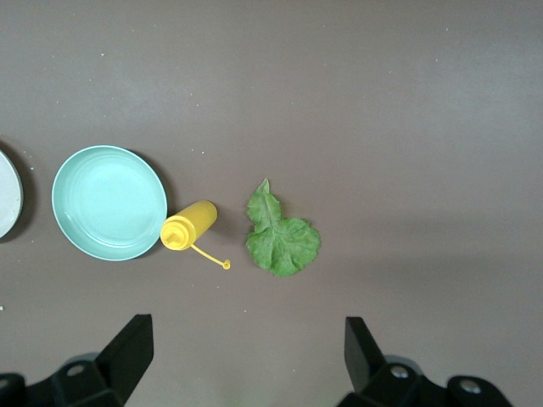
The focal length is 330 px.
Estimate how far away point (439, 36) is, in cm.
49.9
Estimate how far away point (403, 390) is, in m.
0.095
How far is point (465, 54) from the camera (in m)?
0.502
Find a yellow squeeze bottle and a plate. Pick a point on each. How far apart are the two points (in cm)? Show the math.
Yellow squeeze bottle: at (187, 225), depth ≈ 42.9 cm
Plate: at (110, 205), depth ≈ 57.0 cm
Difference in the image plane ≈ 17.4 cm
Depth difference = 57.0 - 42.9 = 14.1 cm
Total distance = √(difference in the image plane² + depth difference²) = √(17.4² + 14.1²) = 22.4 cm
